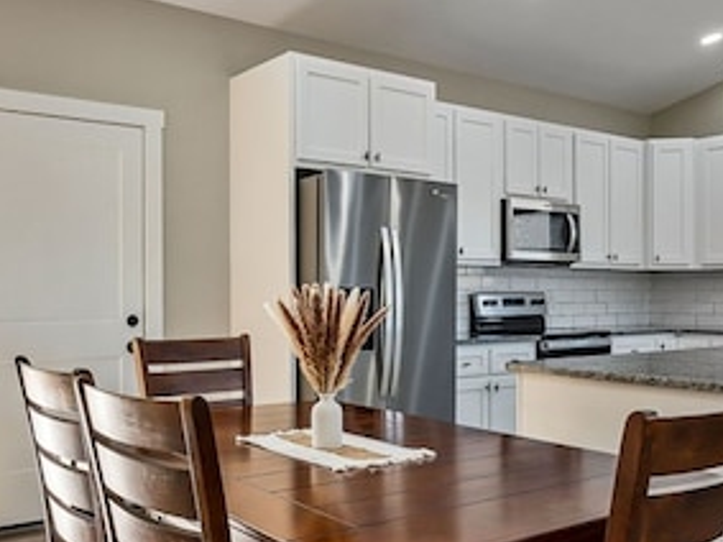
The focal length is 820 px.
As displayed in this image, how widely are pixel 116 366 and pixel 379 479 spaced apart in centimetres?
268

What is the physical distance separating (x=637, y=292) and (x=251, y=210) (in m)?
3.78

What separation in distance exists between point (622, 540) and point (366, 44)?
13.9ft

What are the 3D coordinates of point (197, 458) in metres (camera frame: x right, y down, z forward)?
(-0.25, 0.29, 1.23)

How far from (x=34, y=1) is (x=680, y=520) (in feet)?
12.0

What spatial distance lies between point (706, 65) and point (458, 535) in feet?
18.7

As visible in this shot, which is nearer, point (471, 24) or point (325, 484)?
point (325, 484)

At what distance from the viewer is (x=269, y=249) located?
414 centimetres

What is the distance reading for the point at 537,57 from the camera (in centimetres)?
557

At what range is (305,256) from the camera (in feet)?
13.2

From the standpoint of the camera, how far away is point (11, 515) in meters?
3.72

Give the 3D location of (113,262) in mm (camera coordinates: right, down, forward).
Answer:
(-1246, -43, 4043)

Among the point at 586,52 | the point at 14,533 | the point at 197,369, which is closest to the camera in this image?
the point at 197,369

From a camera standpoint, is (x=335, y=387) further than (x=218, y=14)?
No

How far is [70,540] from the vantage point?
179 cm

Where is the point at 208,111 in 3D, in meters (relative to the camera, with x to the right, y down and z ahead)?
(-0.83, -0.85, 4.38)

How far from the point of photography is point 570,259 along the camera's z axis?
5644 millimetres

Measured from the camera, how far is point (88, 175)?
13.0 ft

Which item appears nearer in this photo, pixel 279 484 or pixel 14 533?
pixel 279 484

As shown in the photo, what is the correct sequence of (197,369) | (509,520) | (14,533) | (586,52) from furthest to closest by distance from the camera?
(586,52)
(14,533)
(197,369)
(509,520)

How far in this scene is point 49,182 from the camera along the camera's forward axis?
3.85 meters

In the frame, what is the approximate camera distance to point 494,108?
5.77 metres

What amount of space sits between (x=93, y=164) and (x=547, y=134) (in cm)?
305
